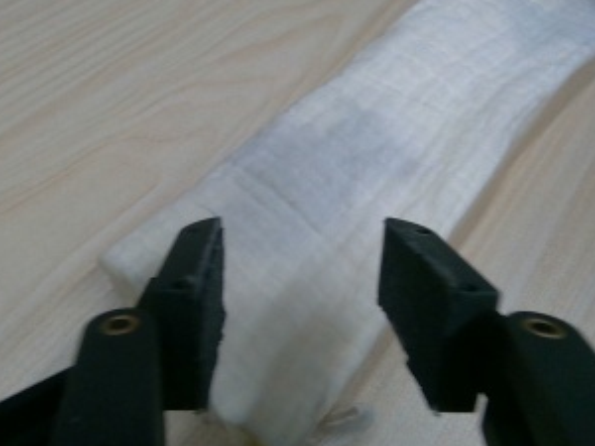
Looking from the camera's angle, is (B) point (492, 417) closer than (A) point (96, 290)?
Yes

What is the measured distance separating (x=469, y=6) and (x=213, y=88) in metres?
0.130

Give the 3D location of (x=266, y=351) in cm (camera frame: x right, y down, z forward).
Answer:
(-0.8, 3.4, 11.4)

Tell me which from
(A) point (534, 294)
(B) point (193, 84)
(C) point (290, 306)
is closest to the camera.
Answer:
(C) point (290, 306)

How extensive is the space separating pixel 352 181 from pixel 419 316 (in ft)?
0.267

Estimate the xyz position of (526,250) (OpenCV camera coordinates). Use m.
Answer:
(0.084, 0.010, 0.164)

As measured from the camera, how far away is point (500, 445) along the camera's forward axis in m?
0.068

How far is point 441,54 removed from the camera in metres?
0.193

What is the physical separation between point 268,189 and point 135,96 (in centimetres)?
7.3

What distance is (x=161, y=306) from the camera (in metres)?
0.070

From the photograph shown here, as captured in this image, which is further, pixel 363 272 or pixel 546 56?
pixel 546 56

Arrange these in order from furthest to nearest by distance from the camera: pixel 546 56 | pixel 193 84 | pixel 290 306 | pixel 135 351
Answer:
pixel 546 56 > pixel 193 84 > pixel 290 306 > pixel 135 351

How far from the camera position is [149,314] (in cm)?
6.8

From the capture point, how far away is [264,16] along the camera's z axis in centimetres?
20.8

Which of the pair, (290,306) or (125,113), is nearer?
(290,306)

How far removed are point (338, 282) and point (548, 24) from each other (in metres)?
0.179

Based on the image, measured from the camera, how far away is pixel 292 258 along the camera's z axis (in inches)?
5.58

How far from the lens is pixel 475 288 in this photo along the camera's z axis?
74 mm

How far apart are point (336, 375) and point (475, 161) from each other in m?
0.104

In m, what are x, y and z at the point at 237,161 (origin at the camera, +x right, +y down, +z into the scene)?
(-0.022, -0.023, 0.157)

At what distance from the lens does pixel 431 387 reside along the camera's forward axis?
0.079 meters

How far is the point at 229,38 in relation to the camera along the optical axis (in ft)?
0.647

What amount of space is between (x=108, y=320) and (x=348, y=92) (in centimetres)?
13.9
